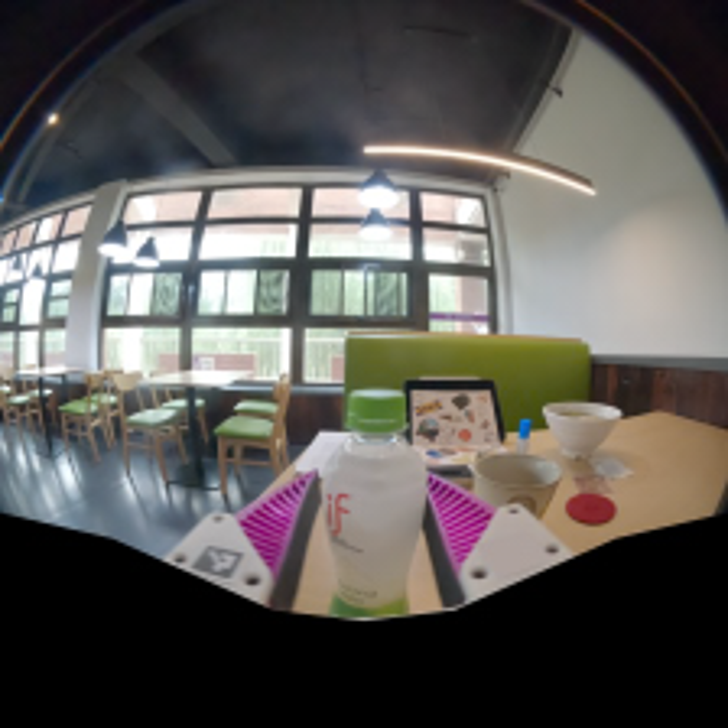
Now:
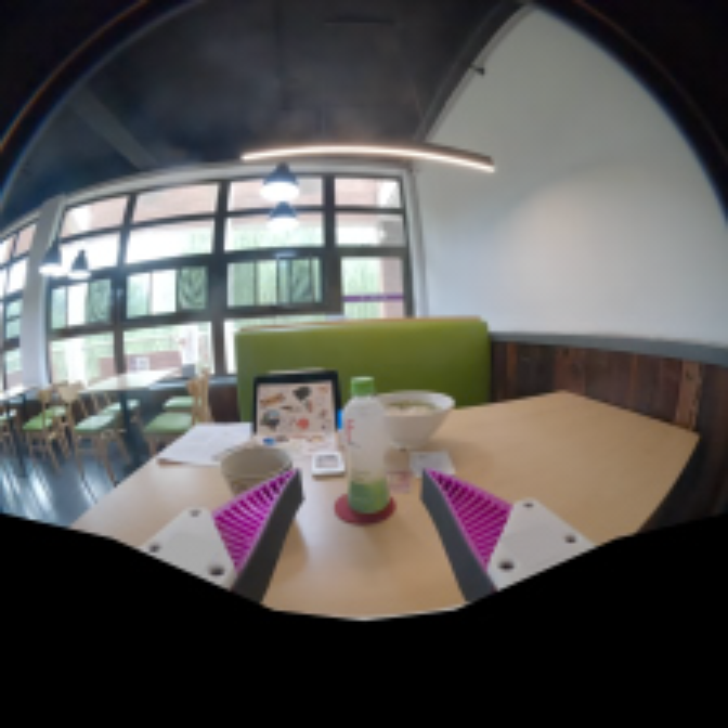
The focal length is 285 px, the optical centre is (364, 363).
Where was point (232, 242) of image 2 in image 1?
[316, 248]
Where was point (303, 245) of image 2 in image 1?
[392, 258]
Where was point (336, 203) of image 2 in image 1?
[423, 218]
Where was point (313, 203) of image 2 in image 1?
[401, 216]
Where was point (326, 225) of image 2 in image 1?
[414, 240]
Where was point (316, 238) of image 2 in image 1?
[404, 252]
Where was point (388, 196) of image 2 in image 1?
[469, 215]
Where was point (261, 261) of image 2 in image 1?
[348, 271]
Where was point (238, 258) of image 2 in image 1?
[323, 265]
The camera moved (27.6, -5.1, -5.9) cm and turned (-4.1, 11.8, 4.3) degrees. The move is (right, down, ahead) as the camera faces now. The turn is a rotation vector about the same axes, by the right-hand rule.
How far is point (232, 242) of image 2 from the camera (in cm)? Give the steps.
Match in image 1: (316, 248)
Lens distortion: too large to triangulate
Depth ≈ 282.8 cm
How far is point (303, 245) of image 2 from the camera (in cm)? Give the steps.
Match in image 1: (392, 258)
Lens distortion: too large to triangulate
Depth ≈ 304.8 cm
